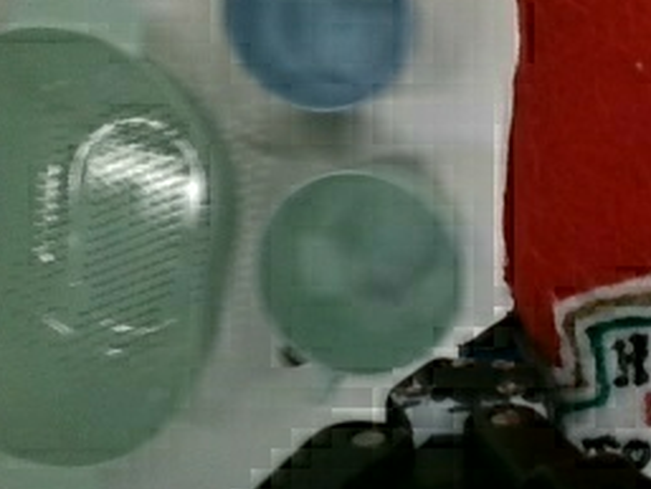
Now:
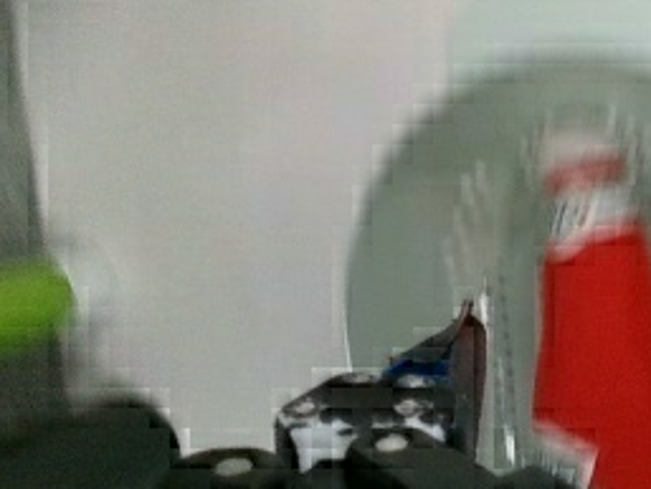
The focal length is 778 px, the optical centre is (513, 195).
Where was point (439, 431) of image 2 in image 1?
on the gripper
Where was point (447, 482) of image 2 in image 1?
on the gripper
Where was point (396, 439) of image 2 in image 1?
on the gripper
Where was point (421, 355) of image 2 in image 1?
on the gripper
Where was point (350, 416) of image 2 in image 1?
on the gripper
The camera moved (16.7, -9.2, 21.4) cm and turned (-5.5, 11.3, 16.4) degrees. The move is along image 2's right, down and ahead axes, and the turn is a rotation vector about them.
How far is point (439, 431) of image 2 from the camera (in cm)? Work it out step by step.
In image 1: it moves with the camera, so can't triangulate
Depth by eye ≈ 11.0 cm
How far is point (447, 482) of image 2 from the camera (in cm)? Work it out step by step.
In image 1: it moves with the camera, so can't triangulate
Depth by eye ≈ 9.2 cm
